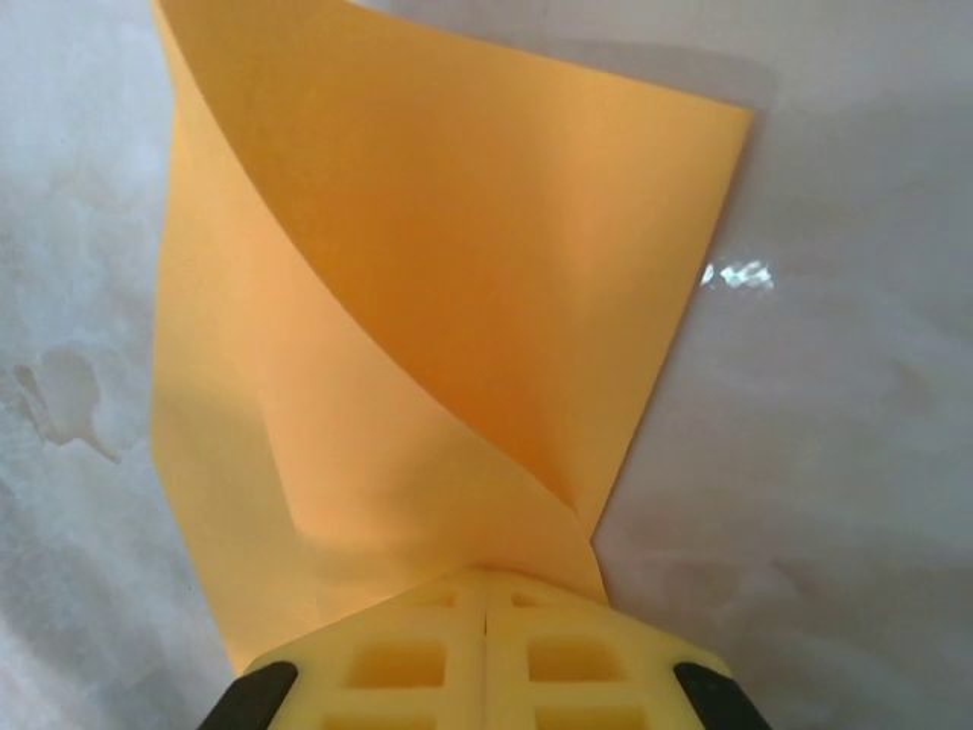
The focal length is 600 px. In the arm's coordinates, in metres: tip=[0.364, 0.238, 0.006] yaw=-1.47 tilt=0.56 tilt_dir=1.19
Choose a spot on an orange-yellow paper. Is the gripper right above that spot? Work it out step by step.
Orange-yellow paper: pixel (437, 236)
Where the gripper would land: (490, 597)
Gap right in the image ≈ -0.007 m
Gap up in the image ≈ 0.055 m
Image right, in the arm's axes = (cos(yaw), sin(yaw)) = (cos(-1.47), sin(-1.47)) = (0.101, -0.995)
Image up, in the arm's axes = (-sin(yaw), cos(yaw)) = (0.995, 0.101)
Move = gap right * image right + gap up * image up = -0.007 * (0.101, -0.995) + 0.055 * (0.995, 0.101) = (0.054, 0.013) m
Goal = tip + move = (0.364, 0.238) + (0.054, 0.013) = (0.418, 0.251) m
Distance to move = sqrt(0.054^2 + 0.013^2) = 0.056 m
Lined up (within 0.02 m)? 0.056 >= 0.02, so no
